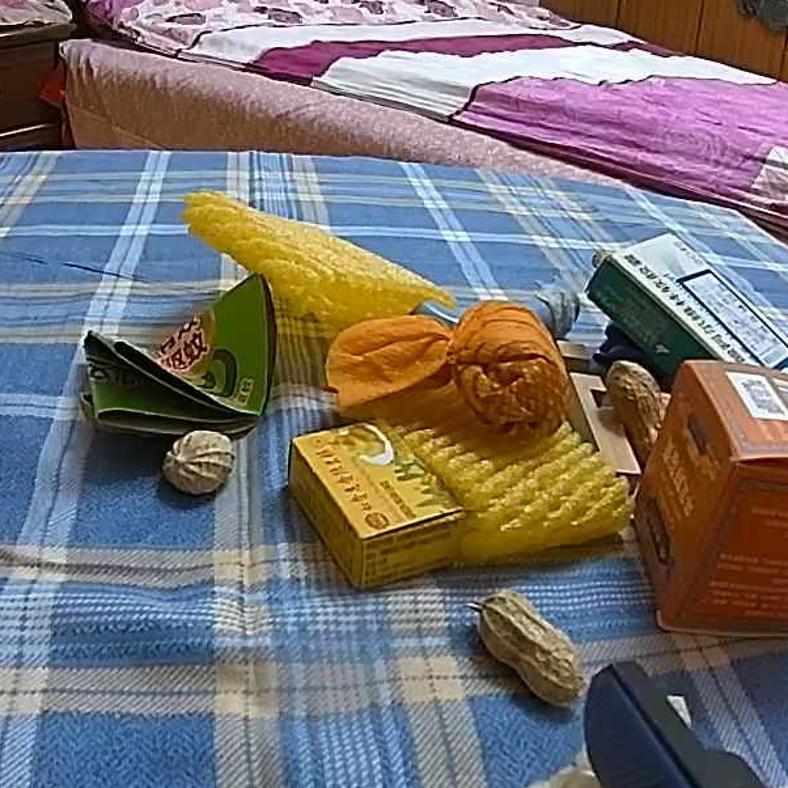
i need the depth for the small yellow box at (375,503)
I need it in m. About 0.180 m from the camera.
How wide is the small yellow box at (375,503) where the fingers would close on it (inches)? The small yellow box at (375,503): about 1.1 in.
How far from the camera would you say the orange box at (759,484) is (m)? Somewhere near 0.147 m.
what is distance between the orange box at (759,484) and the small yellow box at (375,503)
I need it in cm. roughly 8.5 cm
